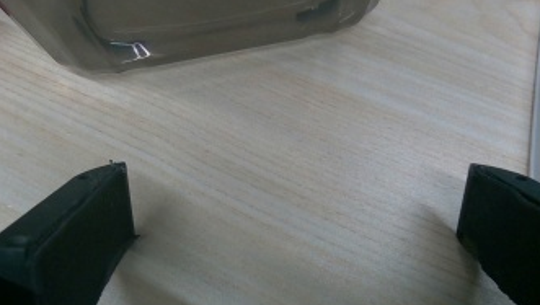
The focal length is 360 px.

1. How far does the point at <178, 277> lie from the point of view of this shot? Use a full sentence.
In this image, the depth of the point at <178, 277> is roughly 9.3 cm.
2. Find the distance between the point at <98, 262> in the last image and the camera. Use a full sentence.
The point at <98, 262> in the last image sits 7.0 cm from the camera.
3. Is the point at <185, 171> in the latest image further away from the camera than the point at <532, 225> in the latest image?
Yes
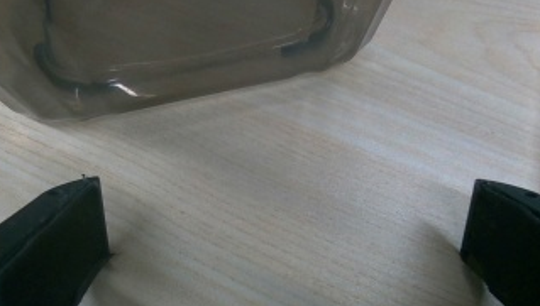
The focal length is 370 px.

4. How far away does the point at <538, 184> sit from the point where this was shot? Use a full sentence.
Relative to the camera, the point at <538, 184> sits at a depth of 11.0 cm.
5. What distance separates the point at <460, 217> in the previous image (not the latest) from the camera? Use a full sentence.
The estimated depth of the point at <460, 217> in the previous image (not the latest) from the camera is 9.8 cm.
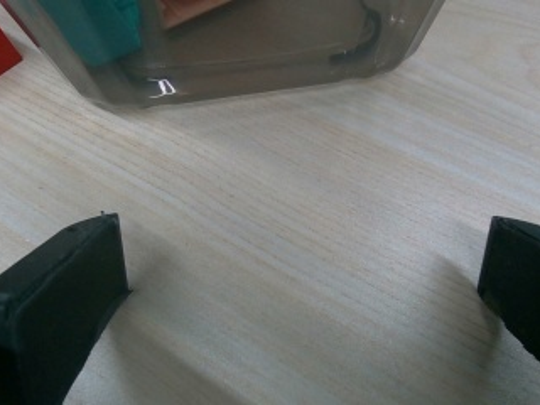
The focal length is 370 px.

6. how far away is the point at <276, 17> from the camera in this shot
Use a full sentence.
The point at <276, 17> lies at roughly 14.5 cm from the camera.
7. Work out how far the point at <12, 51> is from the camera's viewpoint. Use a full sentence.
Looking through the camera, the point at <12, 51> is about 13.3 cm away.
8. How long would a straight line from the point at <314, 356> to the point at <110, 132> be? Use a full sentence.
The Euclidean distance from the point at <314, 356> to the point at <110, 132> measures 9.4 cm.
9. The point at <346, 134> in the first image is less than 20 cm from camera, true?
Yes
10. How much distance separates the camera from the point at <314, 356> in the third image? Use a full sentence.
The camera is separated from the point at <314, 356> in the third image by 9.0 cm.
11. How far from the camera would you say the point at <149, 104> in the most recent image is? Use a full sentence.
The range from the camera to the point at <149, 104> in the most recent image is 12.5 cm.
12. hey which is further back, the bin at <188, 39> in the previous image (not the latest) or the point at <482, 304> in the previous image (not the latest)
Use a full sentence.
Comparing how far the bin at <188, 39> in the previous image (not the latest) and the point at <482, 304> in the previous image (not the latest) are from the camera, the farther is the bin at <188, 39> in the previous image (not the latest).
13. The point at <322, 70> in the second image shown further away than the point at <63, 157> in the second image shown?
Yes
